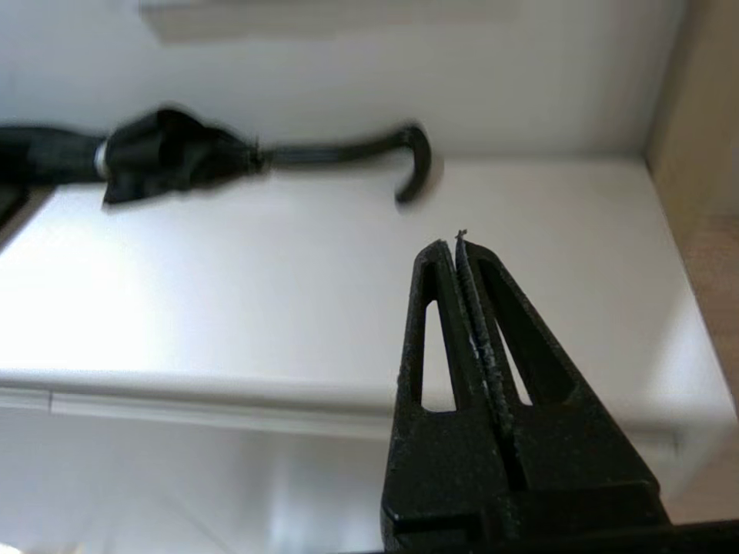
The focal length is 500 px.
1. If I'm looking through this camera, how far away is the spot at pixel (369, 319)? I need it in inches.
About 15.8 inches from the camera.
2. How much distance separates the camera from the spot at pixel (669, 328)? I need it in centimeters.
35.8 centimeters.
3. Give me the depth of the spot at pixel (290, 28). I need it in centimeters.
Looks like 47.8 centimeters.
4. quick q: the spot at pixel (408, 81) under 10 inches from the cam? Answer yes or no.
No.
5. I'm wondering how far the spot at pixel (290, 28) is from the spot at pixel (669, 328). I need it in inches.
They're about 16.7 inches apart.
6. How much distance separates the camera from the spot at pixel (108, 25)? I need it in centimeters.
51.3 centimeters.
